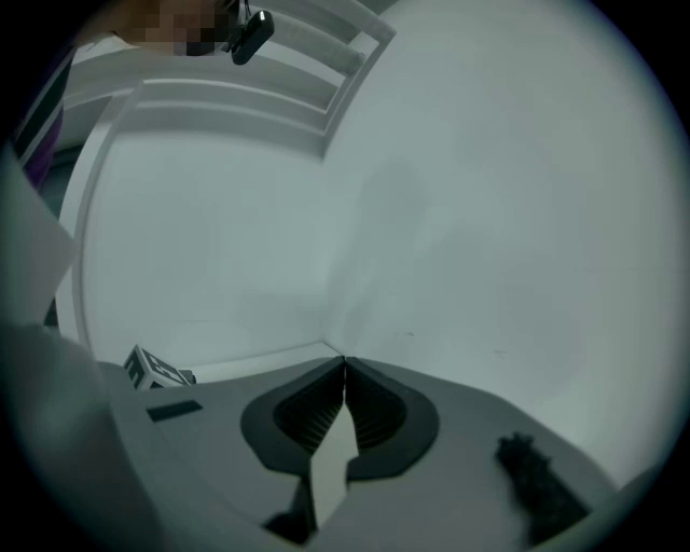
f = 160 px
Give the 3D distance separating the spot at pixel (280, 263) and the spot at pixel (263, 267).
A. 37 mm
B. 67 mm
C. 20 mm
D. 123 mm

B. 67 mm

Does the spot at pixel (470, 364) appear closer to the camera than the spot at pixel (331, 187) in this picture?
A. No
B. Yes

B. Yes

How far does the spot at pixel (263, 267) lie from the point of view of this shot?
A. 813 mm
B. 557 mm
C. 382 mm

B. 557 mm

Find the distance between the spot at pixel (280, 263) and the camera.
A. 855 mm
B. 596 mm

B. 596 mm

